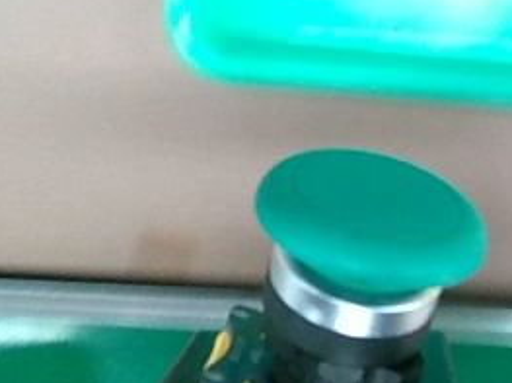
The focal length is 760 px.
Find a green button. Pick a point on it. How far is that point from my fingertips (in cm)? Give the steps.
Where the fingertips would meet: pixel (321, 376), depth ≈ 16.4 cm
Green button: pixel (368, 220), depth ≈ 13.6 cm
Forward = object depth - fingertip depth = 13.6 - 16.4 = -2.8 cm
Right of the fingertips ≈ 1.0 cm
Down from the fingertips ≈ -3.8 cm
Total distance = sqrt(forward^2 + right^2 + down^2) = sqrt((-2.8)^2 + 1.0^2 + (-3.8)^2) = 4.8 cm
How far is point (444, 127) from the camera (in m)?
0.345
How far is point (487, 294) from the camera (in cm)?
35.3
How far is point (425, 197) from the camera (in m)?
0.144
